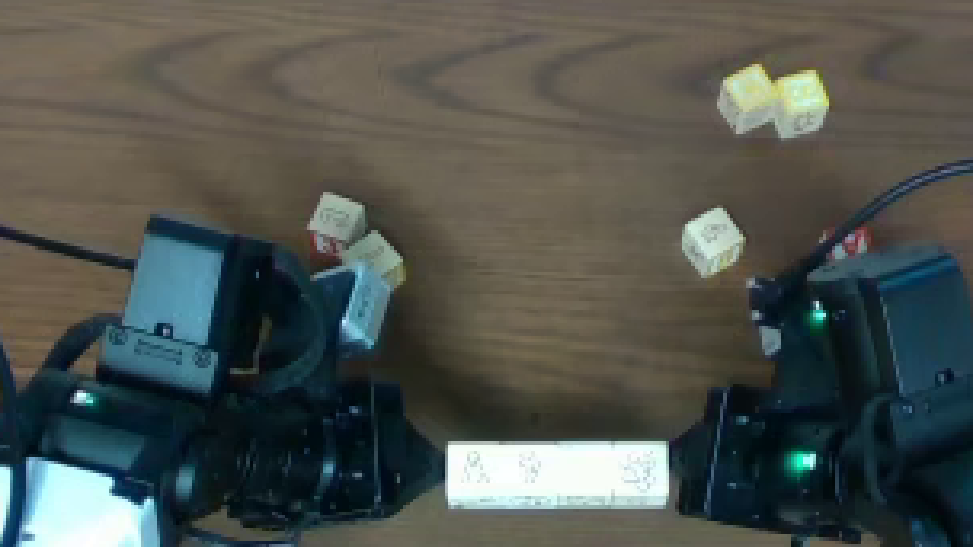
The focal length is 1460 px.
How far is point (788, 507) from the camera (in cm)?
68.6
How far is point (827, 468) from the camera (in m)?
0.656
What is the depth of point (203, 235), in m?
0.607
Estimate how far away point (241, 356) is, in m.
0.643
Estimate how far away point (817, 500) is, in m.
0.666
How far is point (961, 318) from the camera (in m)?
0.586
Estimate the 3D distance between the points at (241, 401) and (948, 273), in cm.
31.1
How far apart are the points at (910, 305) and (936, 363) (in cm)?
2.7
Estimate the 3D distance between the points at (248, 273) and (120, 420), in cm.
10.3
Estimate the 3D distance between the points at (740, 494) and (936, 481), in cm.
15.1
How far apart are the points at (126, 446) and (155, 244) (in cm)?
10.1
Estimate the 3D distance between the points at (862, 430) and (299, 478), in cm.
25.8
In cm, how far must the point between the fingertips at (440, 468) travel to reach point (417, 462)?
1.5
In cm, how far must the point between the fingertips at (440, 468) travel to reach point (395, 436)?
4.4
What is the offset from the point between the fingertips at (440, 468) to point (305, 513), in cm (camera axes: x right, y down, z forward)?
-6.4, 2.2, -7.6
